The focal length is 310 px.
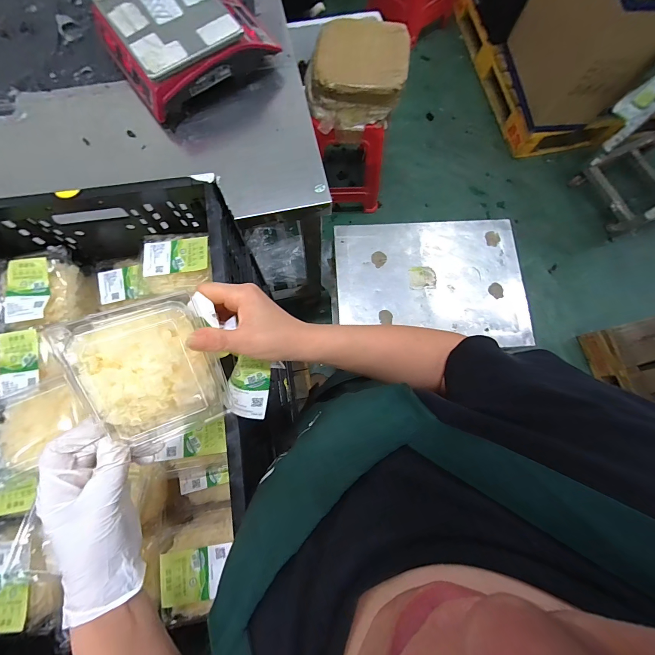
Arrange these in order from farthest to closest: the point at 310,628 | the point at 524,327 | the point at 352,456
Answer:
the point at 524,327 → the point at 352,456 → the point at 310,628

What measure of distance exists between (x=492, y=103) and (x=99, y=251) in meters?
1.94

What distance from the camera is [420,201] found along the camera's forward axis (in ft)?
5.14

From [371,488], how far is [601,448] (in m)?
0.14

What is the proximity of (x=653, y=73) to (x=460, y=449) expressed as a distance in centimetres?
180.2

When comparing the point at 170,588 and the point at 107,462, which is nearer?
the point at 107,462

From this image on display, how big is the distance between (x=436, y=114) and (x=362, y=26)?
0.82 metres

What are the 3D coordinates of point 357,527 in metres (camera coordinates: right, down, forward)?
(0.020, 0.131, 0.205)

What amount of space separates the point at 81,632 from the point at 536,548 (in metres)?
0.35

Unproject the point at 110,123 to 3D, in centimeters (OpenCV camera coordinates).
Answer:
(-49.0, -46.0, 70.4)

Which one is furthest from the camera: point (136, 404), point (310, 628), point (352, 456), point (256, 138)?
point (256, 138)

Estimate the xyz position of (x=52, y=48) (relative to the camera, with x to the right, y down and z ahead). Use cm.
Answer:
(-65.5, -66.4, 74.3)

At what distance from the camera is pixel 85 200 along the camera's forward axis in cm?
43.3

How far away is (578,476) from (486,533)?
0.191ft

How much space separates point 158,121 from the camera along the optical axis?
69.9 centimetres

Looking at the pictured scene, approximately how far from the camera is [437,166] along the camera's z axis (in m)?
1.55

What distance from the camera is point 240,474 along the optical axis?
13.96 inches

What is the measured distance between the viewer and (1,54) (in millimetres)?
730

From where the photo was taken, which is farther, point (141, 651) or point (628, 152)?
point (628, 152)

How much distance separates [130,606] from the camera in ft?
0.90

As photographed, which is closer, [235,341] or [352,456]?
[352,456]

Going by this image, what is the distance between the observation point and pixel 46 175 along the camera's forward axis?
2.185ft

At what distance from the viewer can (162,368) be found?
277 mm
